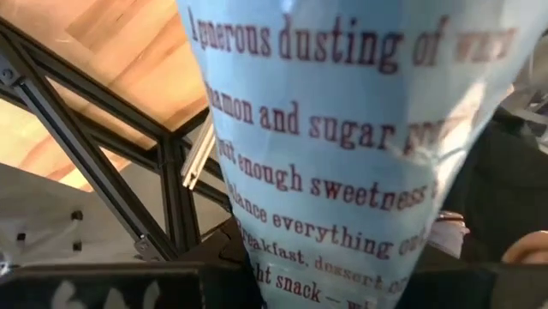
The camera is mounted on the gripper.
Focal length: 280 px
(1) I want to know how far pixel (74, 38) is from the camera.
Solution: 304 mm
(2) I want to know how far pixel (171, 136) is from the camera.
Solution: 446 mm
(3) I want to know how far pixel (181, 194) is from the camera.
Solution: 381 mm
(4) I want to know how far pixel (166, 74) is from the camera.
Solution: 372 mm
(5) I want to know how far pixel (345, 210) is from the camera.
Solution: 52 mm
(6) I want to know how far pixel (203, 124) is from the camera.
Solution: 427 mm
